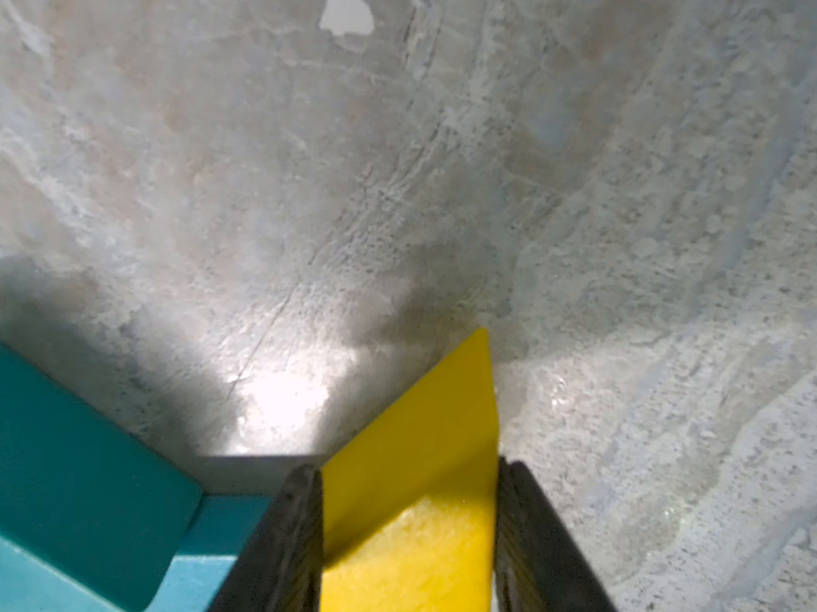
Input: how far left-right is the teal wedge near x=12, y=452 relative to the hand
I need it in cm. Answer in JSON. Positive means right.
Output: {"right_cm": -6.9}
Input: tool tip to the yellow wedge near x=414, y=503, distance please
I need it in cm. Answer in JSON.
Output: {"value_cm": 1.5}
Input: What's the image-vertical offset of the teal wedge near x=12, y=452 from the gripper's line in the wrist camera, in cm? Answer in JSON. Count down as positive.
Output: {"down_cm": -1.1}
